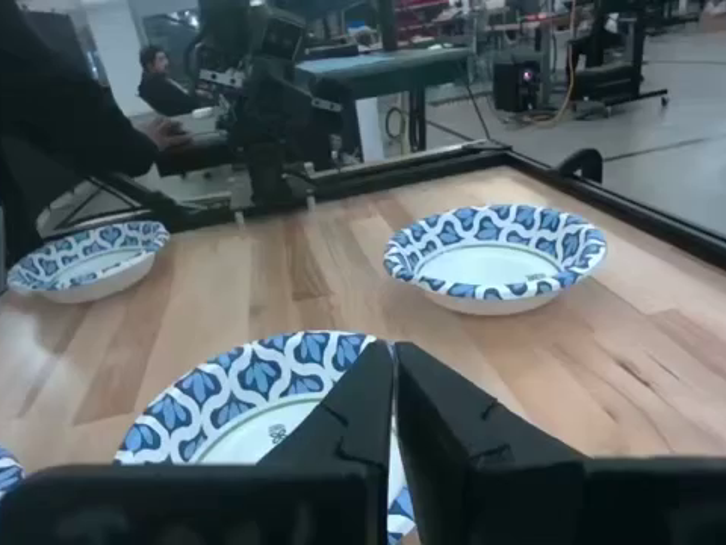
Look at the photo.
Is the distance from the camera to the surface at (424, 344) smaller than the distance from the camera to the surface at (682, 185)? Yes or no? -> Yes
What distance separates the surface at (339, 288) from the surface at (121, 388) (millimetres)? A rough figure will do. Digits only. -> 216
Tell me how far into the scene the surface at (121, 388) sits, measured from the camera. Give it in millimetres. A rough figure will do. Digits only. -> 389
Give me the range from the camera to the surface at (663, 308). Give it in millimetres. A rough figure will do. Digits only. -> 393
